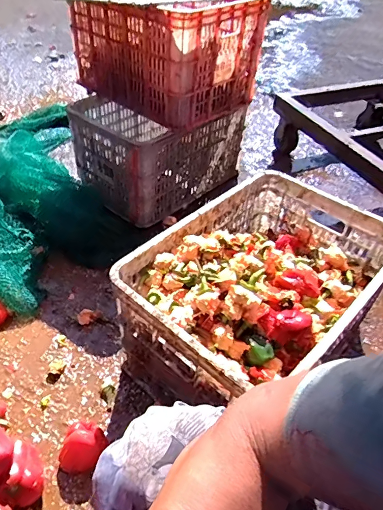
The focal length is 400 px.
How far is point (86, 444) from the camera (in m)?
0.69
